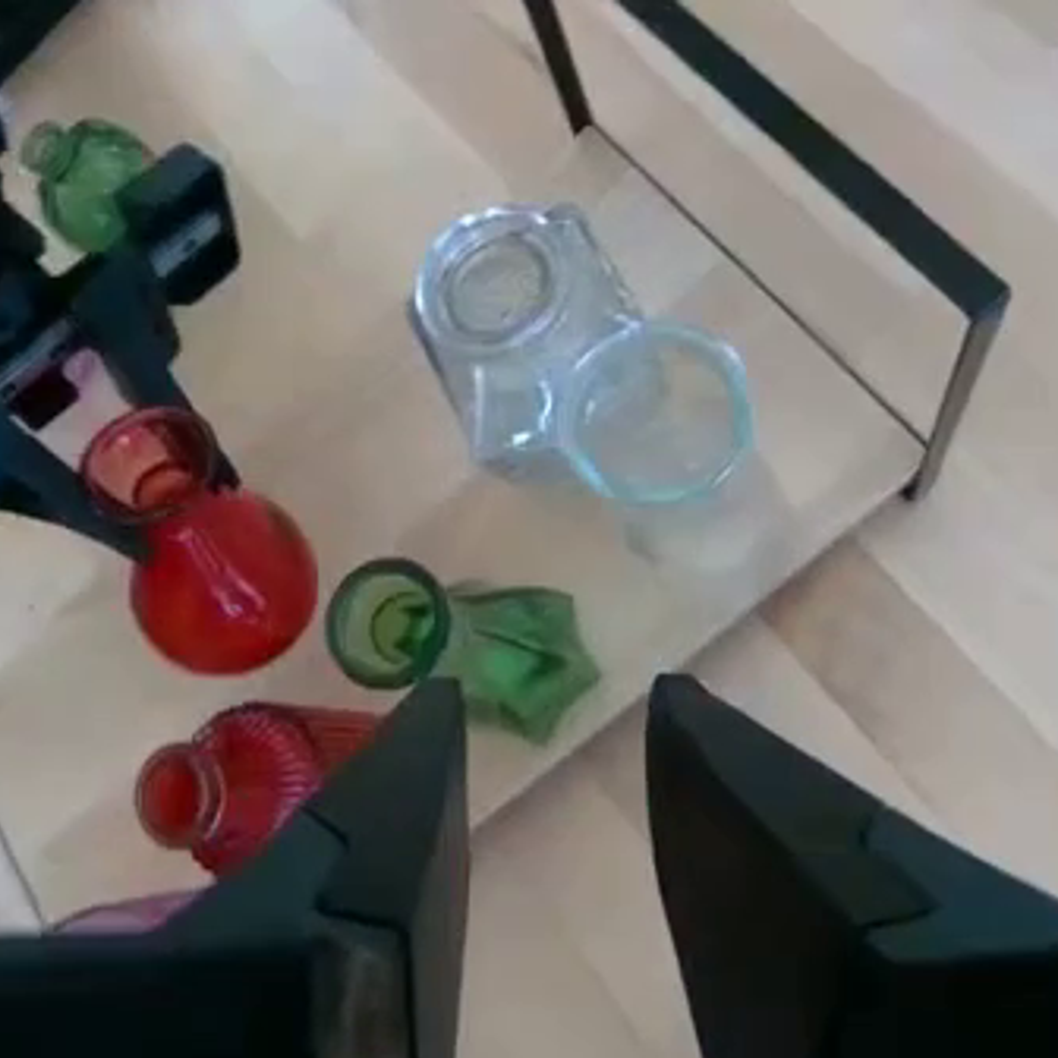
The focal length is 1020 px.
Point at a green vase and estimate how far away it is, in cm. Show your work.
Pixel: (83, 155)
Edge pixels: (57, 231), (99, 119)
Span in the image = sqrt((99 - 57)^2 + (231 - 119)^2) = 120 px
Actual span: about 6.0 cm
Distance from the camera = focal length * actual span / span in the image = 1020 * 6.0 / 120 = 51.0 cm
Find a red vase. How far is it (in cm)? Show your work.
Pixel: (225, 584)
Edge pixels: (159, 406), (254, 669)
Span in the image = sqrt((254 - 159)^2 + (669 - 406)^2) = 280 px
Actual span: about 8.6 cm
Distance from the camera = focal length * actual span / span in the image = 1020 * 8.6 / 280 = 31.3 cm
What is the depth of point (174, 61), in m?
0.577
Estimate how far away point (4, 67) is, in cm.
61.9
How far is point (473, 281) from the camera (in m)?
0.294
